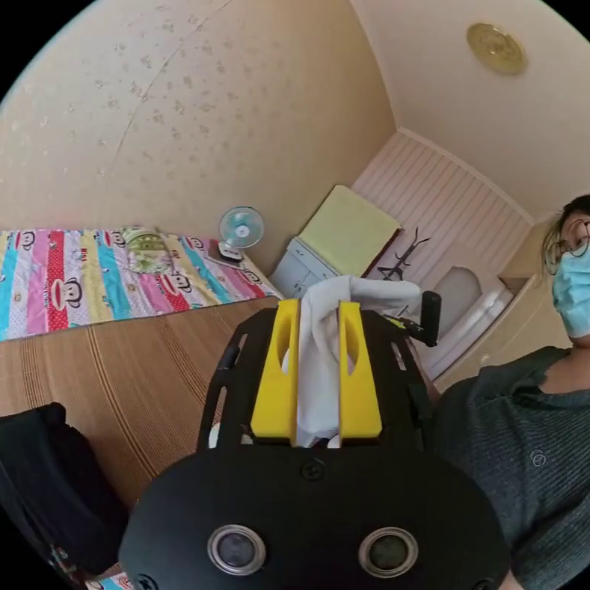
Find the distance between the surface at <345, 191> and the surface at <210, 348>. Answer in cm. Around 261.6 centimetres.
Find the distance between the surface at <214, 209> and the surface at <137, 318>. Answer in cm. Around 121.5 centimetres.
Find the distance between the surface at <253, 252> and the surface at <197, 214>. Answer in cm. Around 93.5 centimetres.
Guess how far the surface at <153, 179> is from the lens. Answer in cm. Around 114.1 centimetres.
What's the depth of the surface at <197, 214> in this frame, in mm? Around 1617 millimetres.
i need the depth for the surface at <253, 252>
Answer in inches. Around 97.4 inches.
